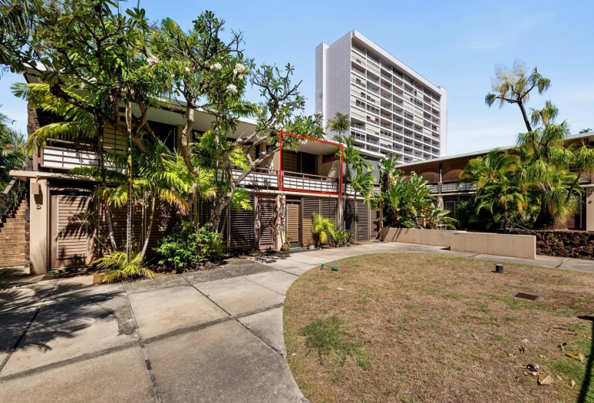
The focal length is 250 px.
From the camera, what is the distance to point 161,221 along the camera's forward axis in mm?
10474

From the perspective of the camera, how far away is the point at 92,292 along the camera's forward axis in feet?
20.7

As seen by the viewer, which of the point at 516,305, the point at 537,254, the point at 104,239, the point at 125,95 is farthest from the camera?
the point at 537,254

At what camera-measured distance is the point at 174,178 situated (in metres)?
7.87

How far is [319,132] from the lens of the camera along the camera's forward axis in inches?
445

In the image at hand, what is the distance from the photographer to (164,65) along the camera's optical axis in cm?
690

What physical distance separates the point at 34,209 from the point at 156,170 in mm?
4421

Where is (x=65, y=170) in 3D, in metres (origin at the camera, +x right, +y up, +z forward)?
(-8.32, 1.12, 8.92)

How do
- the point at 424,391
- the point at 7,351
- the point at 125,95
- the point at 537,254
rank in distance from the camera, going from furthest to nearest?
the point at 537,254 > the point at 125,95 > the point at 7,351 > the point at 424,391

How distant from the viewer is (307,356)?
348 centimetres

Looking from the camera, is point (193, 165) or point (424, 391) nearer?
point (424, 391)

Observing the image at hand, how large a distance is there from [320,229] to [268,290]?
8.32m

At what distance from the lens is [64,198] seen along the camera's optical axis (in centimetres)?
891

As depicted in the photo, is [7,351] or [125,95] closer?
[7,351]

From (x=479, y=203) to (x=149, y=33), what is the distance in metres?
20.1

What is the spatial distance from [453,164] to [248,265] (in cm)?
2346

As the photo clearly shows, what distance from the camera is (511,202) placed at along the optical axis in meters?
14.8

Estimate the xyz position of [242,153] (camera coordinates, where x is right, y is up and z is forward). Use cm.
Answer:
(-254, 222, 1165)

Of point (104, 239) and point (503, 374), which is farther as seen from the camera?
point (104, 239)

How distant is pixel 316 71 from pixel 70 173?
5643 cm

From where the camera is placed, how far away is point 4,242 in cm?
967

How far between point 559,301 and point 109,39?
12.6m

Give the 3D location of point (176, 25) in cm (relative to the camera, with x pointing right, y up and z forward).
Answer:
(-379, 551, 785)
